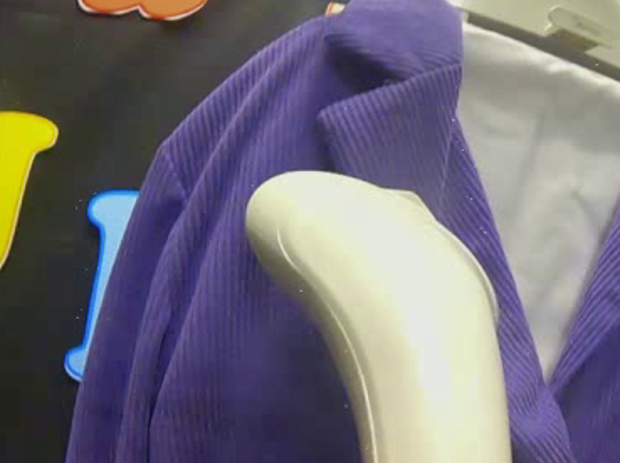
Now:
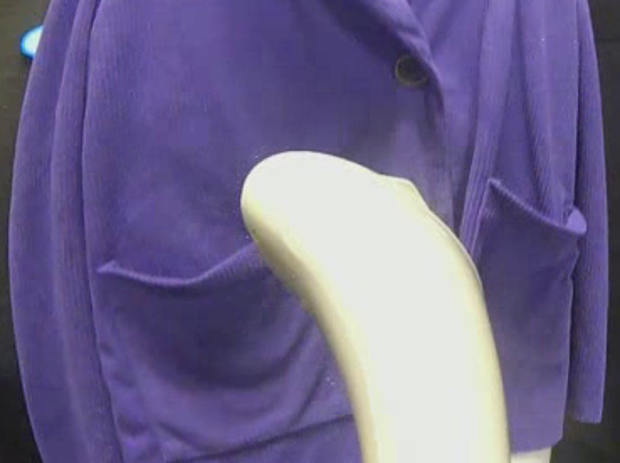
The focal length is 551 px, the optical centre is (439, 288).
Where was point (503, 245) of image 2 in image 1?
out of view
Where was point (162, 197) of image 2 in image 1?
out of view
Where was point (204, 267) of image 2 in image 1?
out of view
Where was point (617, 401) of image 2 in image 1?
out of view
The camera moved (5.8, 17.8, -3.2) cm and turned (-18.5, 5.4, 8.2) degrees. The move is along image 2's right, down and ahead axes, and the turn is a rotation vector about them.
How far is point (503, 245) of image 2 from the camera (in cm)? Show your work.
Match in image 1: out of view, so can't triangulate
Depth by eye ~ 34.2 cm
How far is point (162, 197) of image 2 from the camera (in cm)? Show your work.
Match in image 1: out of view, so can't triangulate
Depth by eye ~ 26.9 cm
